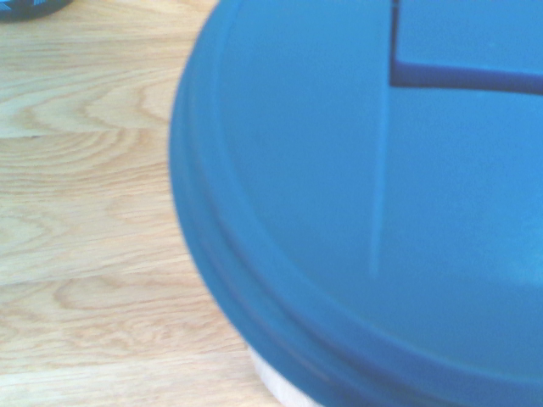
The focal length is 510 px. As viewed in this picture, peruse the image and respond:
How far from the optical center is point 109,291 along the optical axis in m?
0.300

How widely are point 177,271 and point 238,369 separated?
0.067m

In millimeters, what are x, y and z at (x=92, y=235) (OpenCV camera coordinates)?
(-109, 22, 314)

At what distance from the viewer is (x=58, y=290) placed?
0.299m

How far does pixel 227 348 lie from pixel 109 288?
0.253 feet

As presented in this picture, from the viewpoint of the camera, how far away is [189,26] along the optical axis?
1.252 feet

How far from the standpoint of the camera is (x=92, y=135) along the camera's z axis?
343mm

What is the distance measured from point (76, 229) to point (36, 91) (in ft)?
0.358

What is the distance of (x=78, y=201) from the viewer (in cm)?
32.3

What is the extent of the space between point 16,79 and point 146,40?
9.3 cm

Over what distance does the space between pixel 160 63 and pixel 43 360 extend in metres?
0.208

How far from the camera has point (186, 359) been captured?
28.5cm

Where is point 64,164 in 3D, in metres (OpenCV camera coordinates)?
(-0.134, -0.022, 0.333)

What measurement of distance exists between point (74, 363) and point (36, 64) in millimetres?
210

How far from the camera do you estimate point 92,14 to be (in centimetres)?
38.5

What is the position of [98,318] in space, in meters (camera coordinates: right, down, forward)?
(-0.098, 0.068, 0.293)

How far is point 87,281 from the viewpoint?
0.302m

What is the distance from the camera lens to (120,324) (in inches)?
11.50
